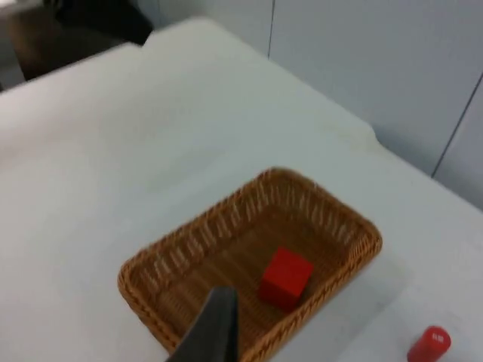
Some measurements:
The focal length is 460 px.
In terms of the image's left and right, which way does the cube near 286,278 go to reach the basket near 152,275?
[A] right [B] left
B
Is the cube near 286,278 thinner than 3 cm in width?
[A] No [B] Yes
A
Which horizontal direction in the frame leads the cylinder to the cube near 286,278?
[A] left [B] right
A
Which direction in the image, down or up, should the cylinder be moved toward the cube near 286,278?
[A] up [B] down
A
Up or down: where is the cylinder in the image relative to the basket near 152,275?
[A] down [B] up
A
